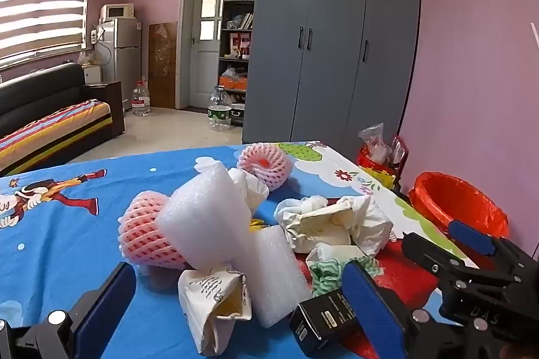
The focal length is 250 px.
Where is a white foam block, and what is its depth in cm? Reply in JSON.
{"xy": [205, 219], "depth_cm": 17.7}
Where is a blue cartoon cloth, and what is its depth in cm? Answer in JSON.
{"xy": [50, 236], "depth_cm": 26.9}
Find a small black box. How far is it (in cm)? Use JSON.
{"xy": [320, 320], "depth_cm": 17.4}
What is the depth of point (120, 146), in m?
2.01
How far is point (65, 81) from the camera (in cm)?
190.4
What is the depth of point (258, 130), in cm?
195.3
